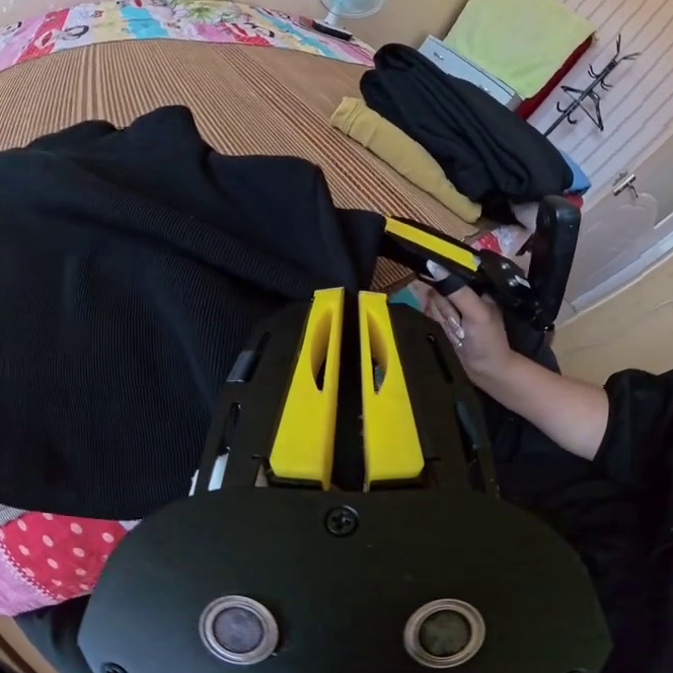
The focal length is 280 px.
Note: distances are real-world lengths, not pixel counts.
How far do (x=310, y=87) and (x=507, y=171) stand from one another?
550mm

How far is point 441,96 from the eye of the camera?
1.350 feet

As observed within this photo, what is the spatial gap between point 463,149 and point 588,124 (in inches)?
101.79

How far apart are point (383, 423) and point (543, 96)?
10.256 ft

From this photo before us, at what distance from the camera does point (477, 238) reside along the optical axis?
52.8 cm

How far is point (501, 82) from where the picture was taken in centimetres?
149.4

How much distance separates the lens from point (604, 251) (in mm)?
1776

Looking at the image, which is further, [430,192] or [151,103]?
[430,192]

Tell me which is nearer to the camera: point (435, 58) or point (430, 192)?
point (430, 192)

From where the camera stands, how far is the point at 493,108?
16.64 inches

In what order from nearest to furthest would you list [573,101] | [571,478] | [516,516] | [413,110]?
[516,516], [571,478], [413,110], [573,101]

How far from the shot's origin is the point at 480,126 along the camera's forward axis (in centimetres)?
40.4

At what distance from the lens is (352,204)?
41.4 centimetres

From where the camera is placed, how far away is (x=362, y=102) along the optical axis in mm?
478

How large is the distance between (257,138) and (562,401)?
1.987ft

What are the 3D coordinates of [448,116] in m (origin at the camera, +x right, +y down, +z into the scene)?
(0.216, -0.425, 0.424)

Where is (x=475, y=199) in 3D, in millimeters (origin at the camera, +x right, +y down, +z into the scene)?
(279, -270, 487)

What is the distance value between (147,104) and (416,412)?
59.7 cm

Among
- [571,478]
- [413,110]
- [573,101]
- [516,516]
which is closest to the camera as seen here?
[516,516]

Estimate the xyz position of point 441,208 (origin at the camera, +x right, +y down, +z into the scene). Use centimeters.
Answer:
(21.1, -25.6, 51.5)

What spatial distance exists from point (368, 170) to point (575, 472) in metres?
0.609

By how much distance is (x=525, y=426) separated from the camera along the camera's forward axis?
1.225ft

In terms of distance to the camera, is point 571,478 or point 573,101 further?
point 573,101
